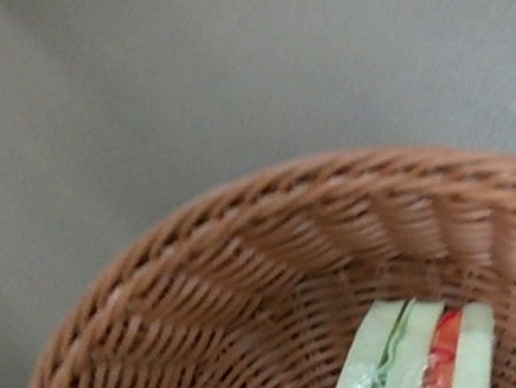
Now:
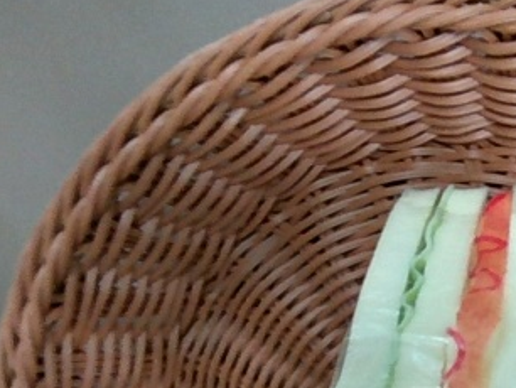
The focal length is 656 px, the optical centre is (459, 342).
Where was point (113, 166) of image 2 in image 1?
[128, 286]
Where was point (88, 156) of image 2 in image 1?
[105, 275]
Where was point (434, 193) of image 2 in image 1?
[398, 306]
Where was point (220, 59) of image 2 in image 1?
[223, 202]
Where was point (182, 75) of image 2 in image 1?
[191, 212]
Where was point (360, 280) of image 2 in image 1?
[333, 377]
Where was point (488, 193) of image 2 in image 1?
[443, 307]
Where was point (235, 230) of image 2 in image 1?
[225, 324]
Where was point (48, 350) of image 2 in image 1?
out of view
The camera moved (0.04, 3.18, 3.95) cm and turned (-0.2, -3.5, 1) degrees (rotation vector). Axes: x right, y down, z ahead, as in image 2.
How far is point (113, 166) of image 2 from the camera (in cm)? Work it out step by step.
In image 1: (128, 286)
Lens distortion: small
Corrected for the turn = (128, 286) rotated by (0.2, 3.5, -1) degrees = (176, 291)
Shift in y = 291 - 166 = 125 px
Pixels from centre = 291 - 342 = -51 px
Depth = (focal length * move down - pixels from centre * move ahead) / shift = (656 * 3.18 - (-51) * 3.95) / 125 = (2086.08 - (-201.45)) / 125 = 2287.53 / 125 = 18.3 cm
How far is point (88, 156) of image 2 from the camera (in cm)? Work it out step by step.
In image 1: (105, 275)
Lens distortion: small
Corrected for the turn = (105, 275) rotated by (0.2, 3.5, -1) degrees = (154, 280)
Shift in y = 280 - 156 = 124 px
Pixels from centre = 280 - 342 = -62 px
Depth = (focal length * move down - pixels from centre * move ahead) / shift = (656 * 3.18 - (-62) * 3.95) / 124 = (2086.08 - (-244.9)) / 124 = 2330.98 / 124 = 18.8 cm
